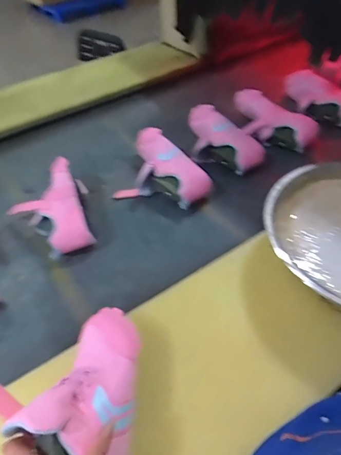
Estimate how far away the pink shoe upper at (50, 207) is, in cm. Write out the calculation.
Opposite edges: (61, 156), (53, 258)
Real span ≈ 23.3 cm
Span in pixels = √((61 − 53)² + (258 − 156)²) = 102 px
Focal length ≈ 330 px
Distance from the camera = focal length × real span / span in pixels = 330 × 23.3 / 102 = 75.4 cm
